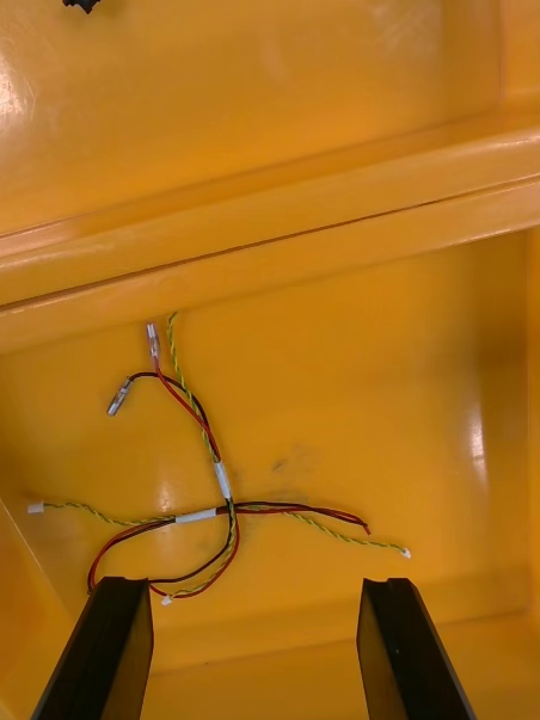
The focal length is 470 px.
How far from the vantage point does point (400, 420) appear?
252mm

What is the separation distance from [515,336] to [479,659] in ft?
0.673

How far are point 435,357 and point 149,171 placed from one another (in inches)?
6.32

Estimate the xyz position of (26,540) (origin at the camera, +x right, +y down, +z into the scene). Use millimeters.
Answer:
(-145, 108, 275)

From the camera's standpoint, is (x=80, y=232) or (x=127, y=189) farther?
(x=127, y=189)

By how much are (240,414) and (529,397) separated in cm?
15.2

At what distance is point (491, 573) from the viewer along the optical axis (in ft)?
0.978

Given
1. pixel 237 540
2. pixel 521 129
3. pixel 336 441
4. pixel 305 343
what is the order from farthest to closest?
pixel 237 540 > pixel 336 441 > pixel 305 343 > pixel 521 129

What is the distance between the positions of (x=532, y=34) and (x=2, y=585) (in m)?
0.357

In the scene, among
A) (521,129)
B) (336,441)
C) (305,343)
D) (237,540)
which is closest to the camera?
(521,129)

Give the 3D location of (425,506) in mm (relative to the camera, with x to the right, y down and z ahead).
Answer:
(91, 86, 275)

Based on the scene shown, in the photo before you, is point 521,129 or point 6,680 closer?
point 521,129

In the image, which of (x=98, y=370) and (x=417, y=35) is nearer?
(x=417, y=35)

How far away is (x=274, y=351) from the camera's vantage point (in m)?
0.234

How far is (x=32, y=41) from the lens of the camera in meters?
0.178

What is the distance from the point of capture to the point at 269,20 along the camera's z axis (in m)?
0.180

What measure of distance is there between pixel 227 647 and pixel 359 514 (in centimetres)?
14.0

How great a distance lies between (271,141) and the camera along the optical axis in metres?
0.196

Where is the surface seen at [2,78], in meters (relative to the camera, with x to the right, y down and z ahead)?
(-0.106, -0.112, 0.183)

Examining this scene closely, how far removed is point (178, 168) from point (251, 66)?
4.9 centimetres

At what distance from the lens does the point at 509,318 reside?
0.233 metres

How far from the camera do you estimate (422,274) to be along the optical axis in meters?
0.222

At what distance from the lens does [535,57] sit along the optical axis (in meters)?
0.180
